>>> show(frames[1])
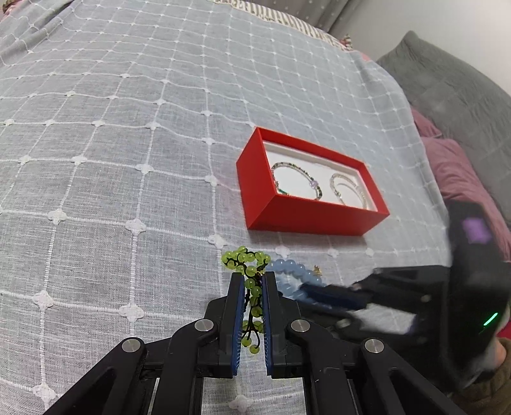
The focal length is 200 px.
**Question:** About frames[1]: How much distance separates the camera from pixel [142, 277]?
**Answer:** 6.2 in

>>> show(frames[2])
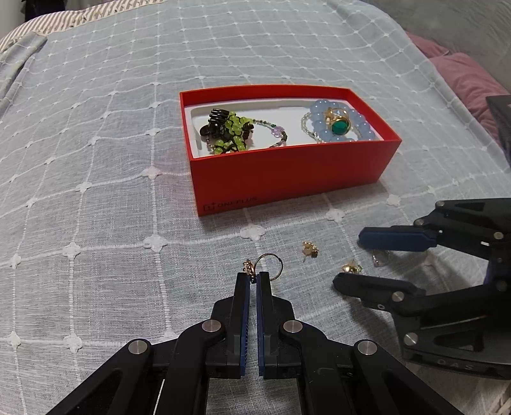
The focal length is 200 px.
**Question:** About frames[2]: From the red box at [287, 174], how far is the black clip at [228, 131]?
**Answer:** 2.1 in

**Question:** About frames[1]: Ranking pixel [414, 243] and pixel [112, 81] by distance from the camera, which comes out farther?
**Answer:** pixel [414, 243]

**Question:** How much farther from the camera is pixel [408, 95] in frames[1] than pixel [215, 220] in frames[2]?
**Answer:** 33.1 in

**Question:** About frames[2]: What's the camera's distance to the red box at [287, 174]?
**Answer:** 6.5 in

